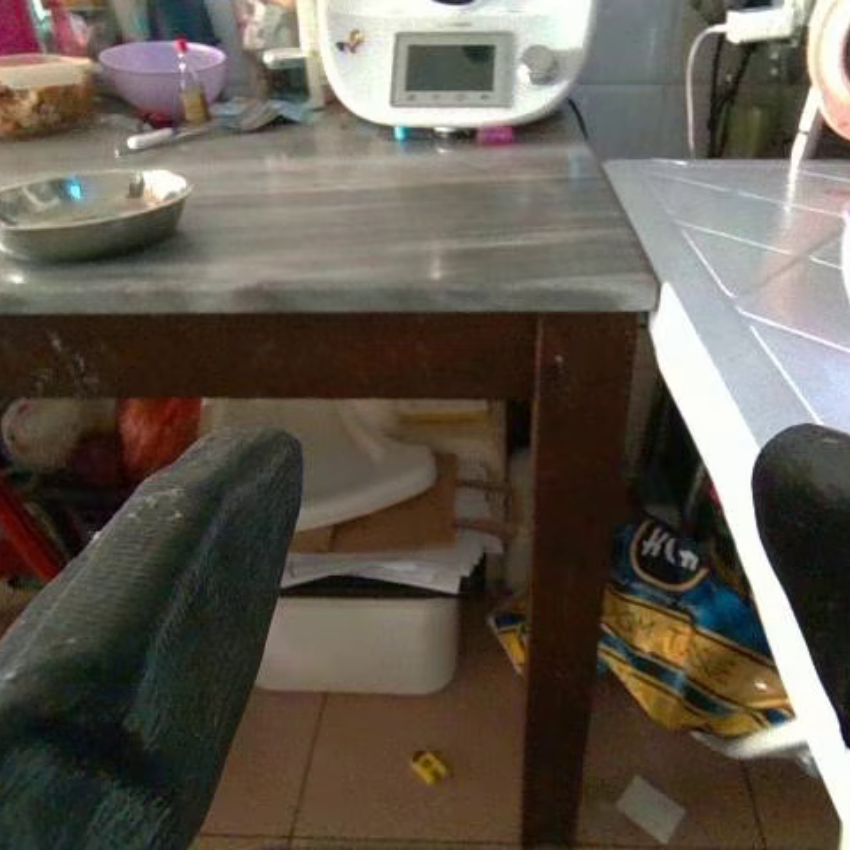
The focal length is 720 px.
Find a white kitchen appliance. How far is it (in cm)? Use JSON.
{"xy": [409, 62], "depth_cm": 74.5}
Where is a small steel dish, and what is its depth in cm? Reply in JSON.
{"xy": [87, 225], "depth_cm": 43.4}
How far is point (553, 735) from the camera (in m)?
0.715
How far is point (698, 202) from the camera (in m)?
0.576
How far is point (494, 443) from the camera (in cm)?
105.6
